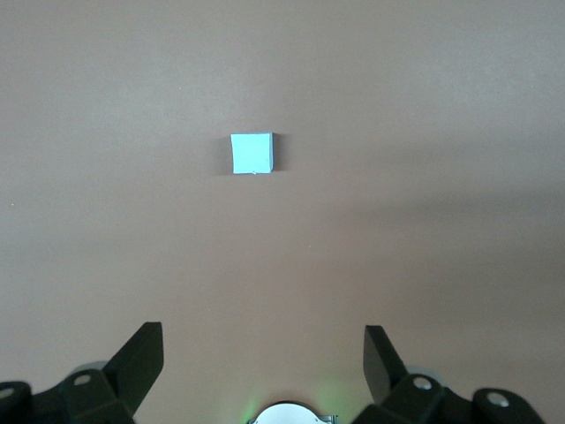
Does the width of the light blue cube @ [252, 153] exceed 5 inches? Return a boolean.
false
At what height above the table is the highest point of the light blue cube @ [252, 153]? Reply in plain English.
The top of the light blue cube @ [252, 153] is 2.3 inches above the table.
